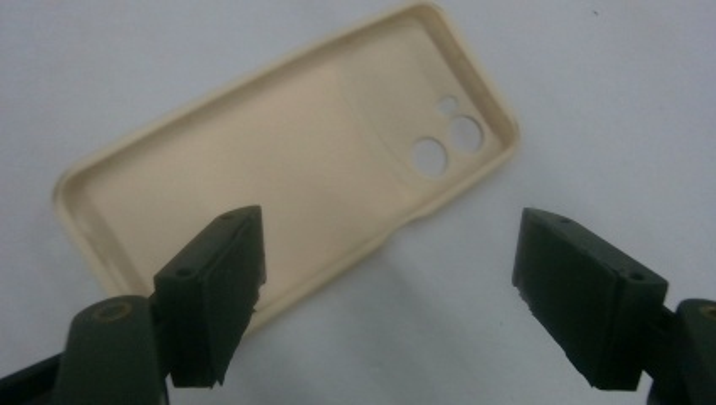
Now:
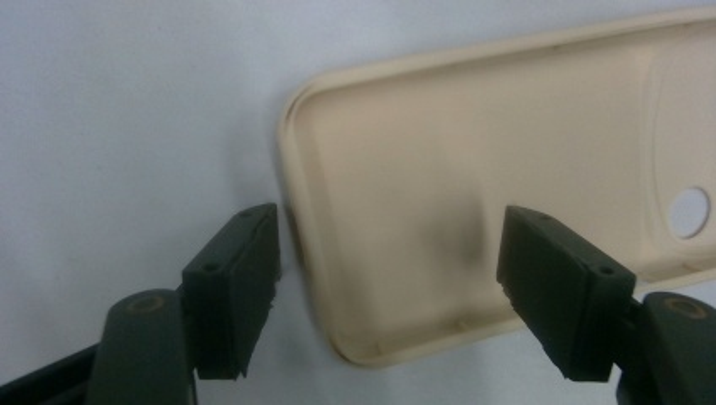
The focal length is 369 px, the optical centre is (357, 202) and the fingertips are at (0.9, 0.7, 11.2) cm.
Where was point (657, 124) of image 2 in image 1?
[369, 107]
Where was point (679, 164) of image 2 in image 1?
[402, 127]
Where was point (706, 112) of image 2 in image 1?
[401, 87]
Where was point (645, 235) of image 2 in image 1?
[401, 185]
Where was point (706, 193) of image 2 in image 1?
[434, 138]
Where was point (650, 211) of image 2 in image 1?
[397, 167]
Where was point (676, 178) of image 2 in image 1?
[403, 136]
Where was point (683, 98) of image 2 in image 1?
[377, 85]
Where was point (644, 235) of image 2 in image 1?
[399, 186]
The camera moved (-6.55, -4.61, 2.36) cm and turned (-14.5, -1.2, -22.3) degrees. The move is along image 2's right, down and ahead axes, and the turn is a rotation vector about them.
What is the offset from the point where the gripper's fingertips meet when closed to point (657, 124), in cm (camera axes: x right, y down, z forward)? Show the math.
Match in image 1: (369, 107)
Lens distortion: small
Without the rotation = (369, 107) rotated by (14.5, 1.2, 22.3) degrees = (436, 15)
Shift in x = 436 - 657 = -221 px
Pixels from centre = 436 - 357 = 79 px
Depth = (focal length * move right - pixels from centre * move ahead) / shift = (369 * (-6.55) - 79 * 2.36) / (-221) = (-2416.95 - 186.44) / (-221) = -2603.39 / (-221) = 11.8 cm
Right of the camera = (x - centre x) * depth / focal length = (657 - 357) * 11.8 / 369 = 9.6 cm
Down from the camera = (y - centre y) * depth / focal length = (124 - 202) * 11.8 / 369 = -2.5 cm
Offset = (right, down, depth) - fingertips = (9.6, -2.5, 11.8) - (0.9, 0.7, 11.2) = (8.7, -3.2, 0.6) cm
Between the fingers? no
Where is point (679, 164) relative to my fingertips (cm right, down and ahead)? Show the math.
Match in image 1: (402, 127)
Lens distortion: small
Without the rotation = (402, 127) rotated by (14.5, 1.2, 22.3) degrees = (460, 52)
Shift in x = 460 - 679 = -219 px
Pixels from centre = 460 - 357 = 103 px
Depth = (focal length * move right - pixels from centre * move ahead) / shift = (369 * (-6.55) - 103 * 2.36) / (-219) = (-2416.95 - 243.08) / (-219) = -2660.03 / (-219) = 12.1 cm
Right of the camera ~ 10.7 cm
Down from the camera ~ -1.3 cm
Offset = (right, down, depth) - fingertips = (10.7, -1.3, 12.1) - (0.9, 0.7, 11.2) = (9.8, -2.0, 0.9) cm
Between the fingers? no
